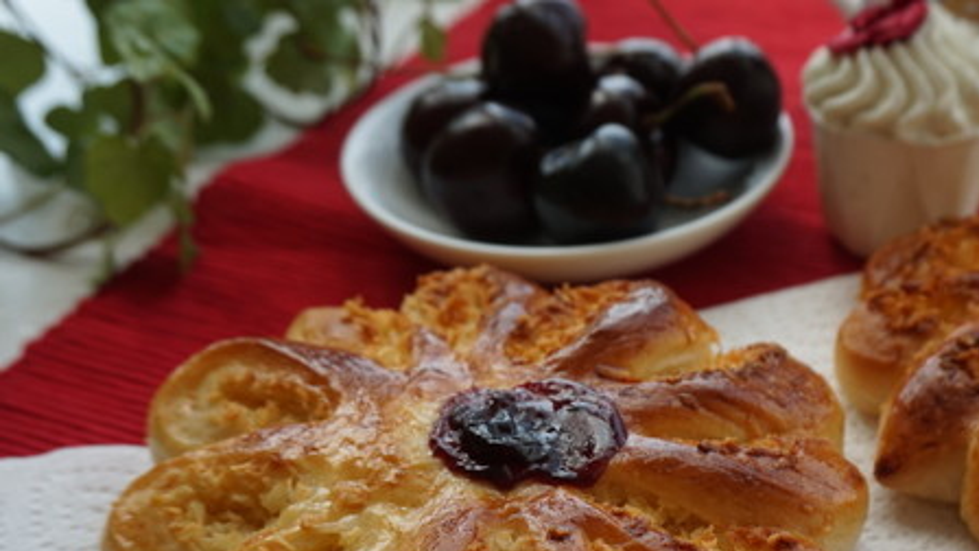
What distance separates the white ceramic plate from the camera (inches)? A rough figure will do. 18 inches
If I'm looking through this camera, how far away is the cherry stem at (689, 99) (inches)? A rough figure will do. 19 inches
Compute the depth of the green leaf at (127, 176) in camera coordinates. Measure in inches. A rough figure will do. 19 inches
